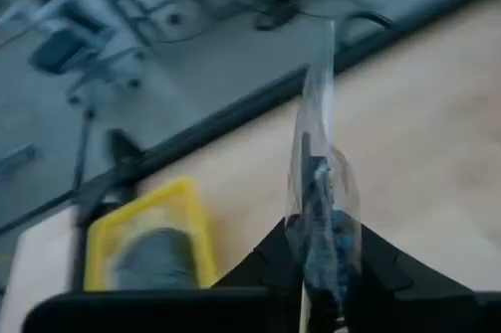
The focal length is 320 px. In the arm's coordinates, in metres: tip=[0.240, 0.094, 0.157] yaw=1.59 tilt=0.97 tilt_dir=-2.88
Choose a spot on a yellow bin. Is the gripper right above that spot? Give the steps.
Yellow bin: pixel (168, 208)
Spot straight below the gripper: (374, 309)
Error right in the image ≈ -0.178 m
Error up in the image ≈ 0.094 m
Image right, in the arm's axes = (cos(yaw), sin(yaw)) = (cos(1.59), sin(1.59)) = (-0.019, 1.000)
Image up, in the arm's axes = (-sin(yaw), cos(yaw)) = (-1.000, -0.019)
Move = error right × image right + error up × image up = -0.178 × (-0.019, 1.000) + 0.094 × (-1.000, -0.019) = (-0.091, -0.180) m
Target = tip + move = (0.240, 0.094) + (-0.091, -0.180) = (0.149, -0.086) m
Distance to move = √((-0.091)² + (-0.180)²) = 0.202 m
Lined up (within 0.02 m)? 0.202 ≥ 0.02, so no
